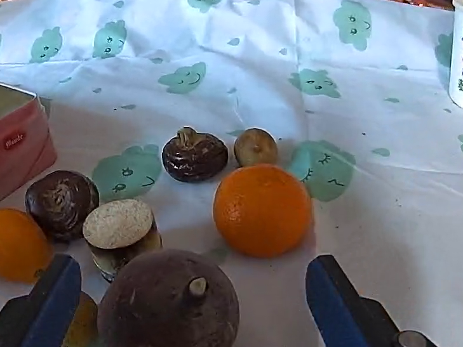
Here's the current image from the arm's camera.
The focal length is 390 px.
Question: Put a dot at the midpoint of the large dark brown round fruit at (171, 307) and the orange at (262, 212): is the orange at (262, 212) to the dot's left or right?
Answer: right

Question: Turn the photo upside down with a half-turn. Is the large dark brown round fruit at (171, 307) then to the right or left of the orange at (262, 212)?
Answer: right

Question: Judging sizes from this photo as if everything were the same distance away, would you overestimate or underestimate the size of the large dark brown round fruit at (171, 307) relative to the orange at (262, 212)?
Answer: overestimate

